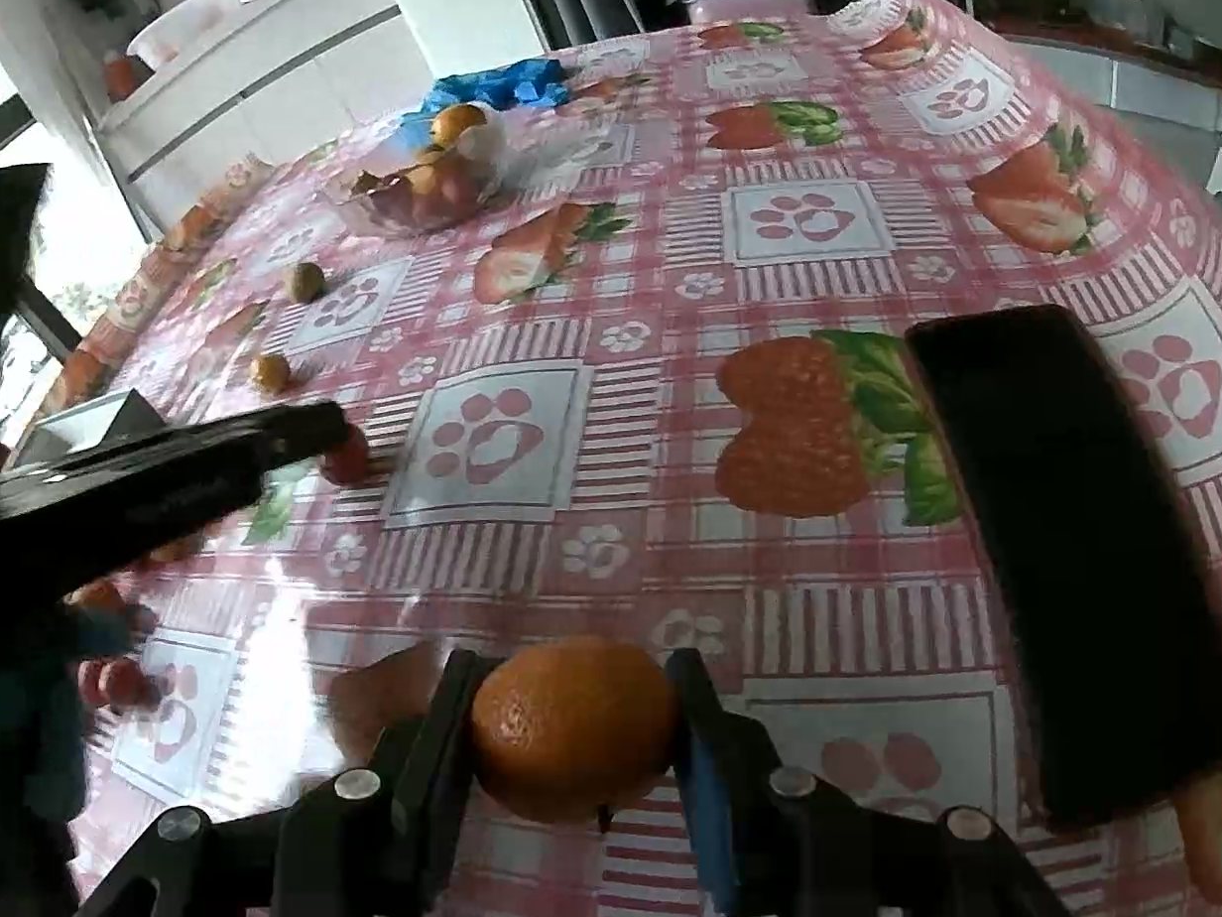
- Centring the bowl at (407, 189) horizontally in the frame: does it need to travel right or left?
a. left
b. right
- b
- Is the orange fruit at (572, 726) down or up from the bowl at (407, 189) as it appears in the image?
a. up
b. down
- b
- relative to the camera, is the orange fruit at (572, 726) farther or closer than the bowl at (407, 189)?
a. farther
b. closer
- b
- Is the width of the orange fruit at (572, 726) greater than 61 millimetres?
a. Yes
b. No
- b
